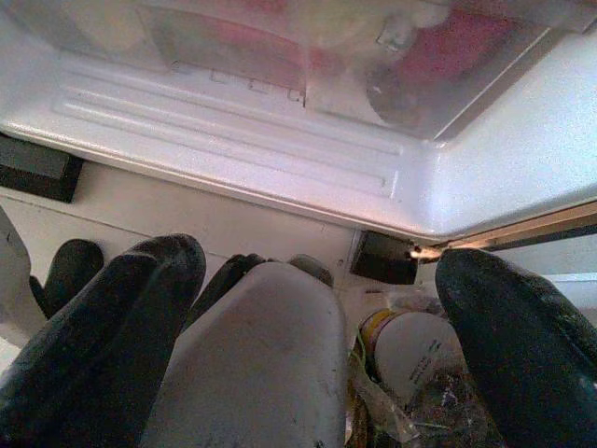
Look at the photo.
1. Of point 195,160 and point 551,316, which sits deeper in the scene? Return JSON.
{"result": "point 195,160"}
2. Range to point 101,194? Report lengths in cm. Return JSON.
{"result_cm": 56}
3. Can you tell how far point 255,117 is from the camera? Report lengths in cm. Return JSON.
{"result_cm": 43}
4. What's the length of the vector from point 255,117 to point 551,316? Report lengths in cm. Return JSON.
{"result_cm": 40}
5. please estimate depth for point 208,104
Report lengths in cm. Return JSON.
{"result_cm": 43}
